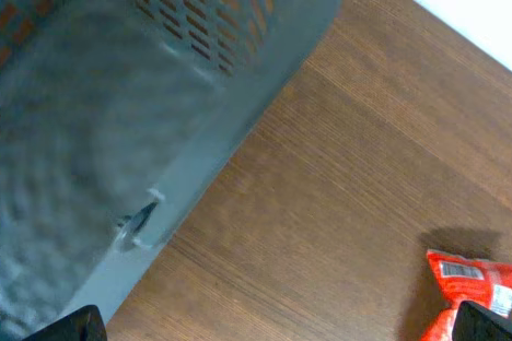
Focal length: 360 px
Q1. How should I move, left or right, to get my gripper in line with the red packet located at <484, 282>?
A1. Right

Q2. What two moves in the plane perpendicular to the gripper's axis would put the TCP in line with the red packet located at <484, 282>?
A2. Right: 22.2 cm, down: 18.3 cm

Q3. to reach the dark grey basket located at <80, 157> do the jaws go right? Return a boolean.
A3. False

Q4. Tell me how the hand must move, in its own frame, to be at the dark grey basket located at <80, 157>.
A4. Left: 21.4 cm, down: 5.4 cm, forward: 28.2 cm

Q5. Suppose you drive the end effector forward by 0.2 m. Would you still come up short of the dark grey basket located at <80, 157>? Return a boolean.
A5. True

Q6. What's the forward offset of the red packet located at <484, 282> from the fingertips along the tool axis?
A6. Approx. 23.8 cm

